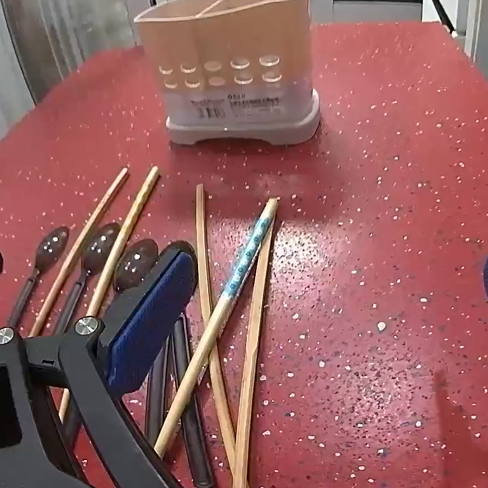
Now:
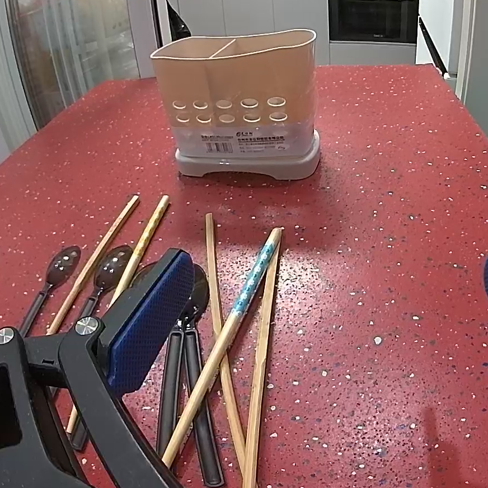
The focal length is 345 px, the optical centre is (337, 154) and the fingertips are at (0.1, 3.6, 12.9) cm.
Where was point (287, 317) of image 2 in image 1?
[281, 299]
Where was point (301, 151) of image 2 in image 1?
[299, 114]
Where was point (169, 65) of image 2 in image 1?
[155, 28]
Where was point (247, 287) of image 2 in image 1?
[239, 266]
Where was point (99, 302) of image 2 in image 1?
[86, 286]
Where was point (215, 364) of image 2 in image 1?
[205, 354]
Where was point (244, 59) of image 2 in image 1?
[233, 15]
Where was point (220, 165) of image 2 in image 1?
[213, 132]
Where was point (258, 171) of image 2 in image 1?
[252, 136]
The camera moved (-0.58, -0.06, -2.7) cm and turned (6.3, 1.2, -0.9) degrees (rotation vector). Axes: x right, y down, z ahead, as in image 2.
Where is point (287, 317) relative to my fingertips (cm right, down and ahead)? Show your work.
In image 1: (281, 299)
Lens distortion: too large to triangulate
Depth by eye ≈ 20.8 cm
Right of the camera ≈ -3.3 cm
Down from the camera ≈ 10.8 cm
Offset = (right, down, depth) − fingertips = (-3.3, 10.8, 20.8) − (0.1, 3.6, 12.9) = (-3.4, 7.2, 7.9) cm
Between the fingers? no
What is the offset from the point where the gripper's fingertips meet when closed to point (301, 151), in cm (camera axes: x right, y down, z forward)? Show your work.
In image 1: (299, 114)
Lens distortion: small
With the camera's turn undone = (299, 114) rotated by (-6.3, -1.2, 0.9) degrees = (292, 151)
Disparity in x = 292 − 301 = -9 px, too small to triangulate
Depth by eye ≈ 33.4 cm
Right of the camera = (x − centre x) × depth / focal length = (301 − 337) × 33.4 / 345 = -3.5 cm
Down from the camera = (y − centre y) × depth / focal length = (151 − 154) × 33.4 / 345 = -0.3 cm
Offset = (right, down, depth) − fingertips = (-3.5, -0.3, 33.4) − (0.1, 3.6, 12.9) = (-3.6, -3.9, 20.5) cm
Between the fingers? no
